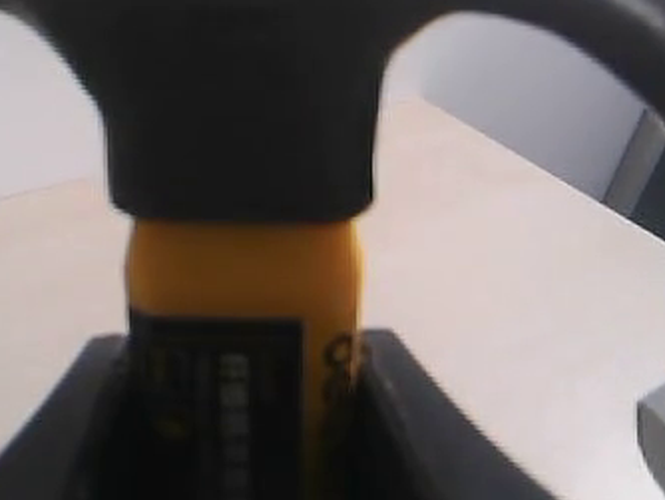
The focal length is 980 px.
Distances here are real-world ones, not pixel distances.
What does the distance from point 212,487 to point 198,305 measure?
20 millimetres

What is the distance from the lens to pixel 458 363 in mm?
629

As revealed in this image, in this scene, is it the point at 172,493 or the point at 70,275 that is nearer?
the point at 172,493

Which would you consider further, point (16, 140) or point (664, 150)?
point (664, 150)

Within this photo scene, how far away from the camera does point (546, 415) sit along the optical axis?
24.08 inches

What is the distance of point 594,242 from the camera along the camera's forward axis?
81.0 cm

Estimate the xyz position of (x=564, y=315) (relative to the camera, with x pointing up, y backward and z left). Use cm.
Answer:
(-4.4, -70.9, -15.8)

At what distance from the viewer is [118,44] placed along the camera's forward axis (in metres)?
0.082

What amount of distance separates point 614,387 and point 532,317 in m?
0.070

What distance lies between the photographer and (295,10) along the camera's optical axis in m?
0.081

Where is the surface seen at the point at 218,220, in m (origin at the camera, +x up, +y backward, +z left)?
(0.003, -0.092, 0.011)

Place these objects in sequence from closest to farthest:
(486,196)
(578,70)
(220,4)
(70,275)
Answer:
(220,4) → (70,275) → (486,196) → (578,70)

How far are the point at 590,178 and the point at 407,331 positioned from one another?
68.3cm

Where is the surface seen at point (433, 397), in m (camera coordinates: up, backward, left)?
(-0.014, -0.100, -0.010)

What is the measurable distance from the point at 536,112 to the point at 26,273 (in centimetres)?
66.2

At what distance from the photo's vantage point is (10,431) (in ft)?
1.598

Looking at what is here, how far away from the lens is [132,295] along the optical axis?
97 mm

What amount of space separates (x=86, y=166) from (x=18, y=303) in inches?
5.89

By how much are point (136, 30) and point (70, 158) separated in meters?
0.612

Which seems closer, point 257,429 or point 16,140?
point 257,429

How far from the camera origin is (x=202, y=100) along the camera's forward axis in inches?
3.35

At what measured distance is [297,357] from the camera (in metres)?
0.098

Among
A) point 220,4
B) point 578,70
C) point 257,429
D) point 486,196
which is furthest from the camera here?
point 578,70
